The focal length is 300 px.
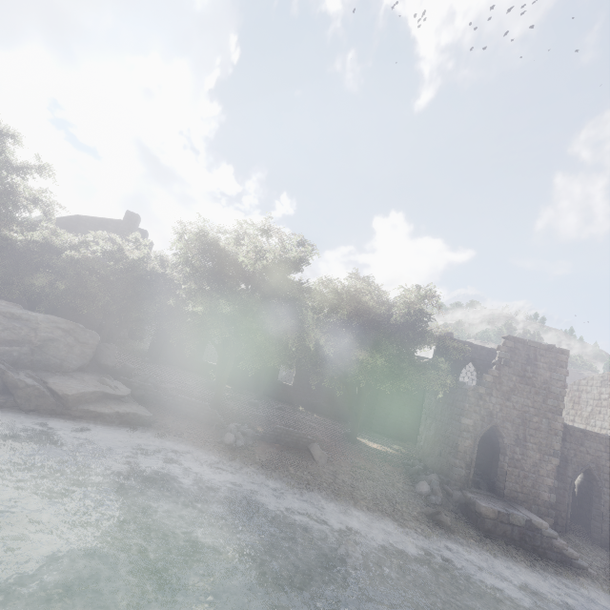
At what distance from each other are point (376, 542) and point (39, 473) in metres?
12.3

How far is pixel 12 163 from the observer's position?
71.8 feet

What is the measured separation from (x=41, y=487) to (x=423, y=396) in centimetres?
3129

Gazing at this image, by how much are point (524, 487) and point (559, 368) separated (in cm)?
759

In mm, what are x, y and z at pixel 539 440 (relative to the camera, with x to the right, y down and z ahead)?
(14287, 8259, 18547)

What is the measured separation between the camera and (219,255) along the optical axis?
56.5 feet

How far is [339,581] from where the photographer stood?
969cm

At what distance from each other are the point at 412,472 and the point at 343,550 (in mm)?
10119

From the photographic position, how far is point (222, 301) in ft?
57.1

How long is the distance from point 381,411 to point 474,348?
1178 centimetres

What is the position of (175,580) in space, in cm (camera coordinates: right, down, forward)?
(-342, 731, 808)

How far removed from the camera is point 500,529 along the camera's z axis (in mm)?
15531

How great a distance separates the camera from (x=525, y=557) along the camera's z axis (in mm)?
14633

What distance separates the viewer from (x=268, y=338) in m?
18.2

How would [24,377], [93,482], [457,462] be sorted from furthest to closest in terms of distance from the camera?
1. [457,462]
2. [24,377]
3. [93,482]

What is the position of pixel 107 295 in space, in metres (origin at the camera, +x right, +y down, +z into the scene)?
(-11.94, -0.55, 18.41)

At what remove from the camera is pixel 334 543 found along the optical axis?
36.9 feet

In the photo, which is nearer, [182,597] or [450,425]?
[182,597]

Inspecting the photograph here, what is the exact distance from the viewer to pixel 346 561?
408 inches

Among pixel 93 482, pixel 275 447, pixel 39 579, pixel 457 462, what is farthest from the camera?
pixel 457 462

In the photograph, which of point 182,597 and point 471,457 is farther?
point 471,457

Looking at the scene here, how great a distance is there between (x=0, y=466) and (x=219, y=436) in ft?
27.6

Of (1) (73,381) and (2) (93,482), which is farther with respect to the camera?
(1) (73,381)
